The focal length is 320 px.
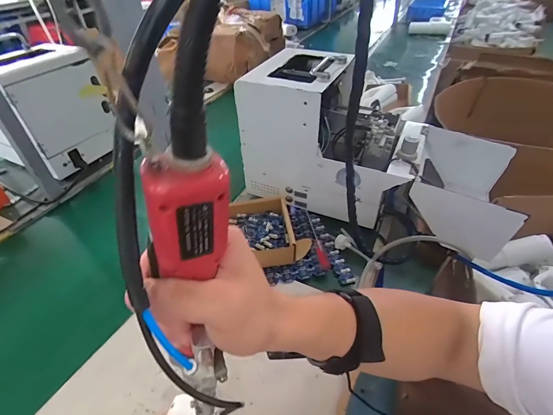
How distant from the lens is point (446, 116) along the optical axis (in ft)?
5.399

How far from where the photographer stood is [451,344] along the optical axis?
0.319 metres

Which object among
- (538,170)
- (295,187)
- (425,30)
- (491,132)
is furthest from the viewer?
(425,30)

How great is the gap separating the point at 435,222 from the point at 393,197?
122 millimetres

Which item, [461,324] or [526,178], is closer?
[461,324]

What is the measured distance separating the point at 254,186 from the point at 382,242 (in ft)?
0.984

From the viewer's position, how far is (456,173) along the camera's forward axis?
731 mm

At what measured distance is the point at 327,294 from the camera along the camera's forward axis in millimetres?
277

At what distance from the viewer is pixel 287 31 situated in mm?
1732

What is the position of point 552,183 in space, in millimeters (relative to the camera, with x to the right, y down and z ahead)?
(937, -80, 1074)

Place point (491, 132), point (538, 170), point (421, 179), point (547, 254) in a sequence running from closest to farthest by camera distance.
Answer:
point (421, 179)
point (547, 254)
point (538, 170)
point (491, 132)

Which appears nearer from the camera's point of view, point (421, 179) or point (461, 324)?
point (461, 324)

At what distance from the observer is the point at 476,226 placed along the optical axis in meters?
0.536

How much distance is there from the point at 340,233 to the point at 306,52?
395 mm

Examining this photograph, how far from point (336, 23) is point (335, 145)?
7.043 feet

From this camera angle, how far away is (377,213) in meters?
0.626

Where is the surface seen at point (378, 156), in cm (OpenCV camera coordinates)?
(18.7, -9.3, 58.1)

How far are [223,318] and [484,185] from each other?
2.465 feet

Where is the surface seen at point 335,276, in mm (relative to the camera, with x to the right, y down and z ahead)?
(107, 126, 576)

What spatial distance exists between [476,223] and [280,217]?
346mm

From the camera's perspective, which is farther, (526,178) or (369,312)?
(526,178)

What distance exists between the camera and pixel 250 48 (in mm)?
1227

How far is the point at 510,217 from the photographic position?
50.7 centimetres
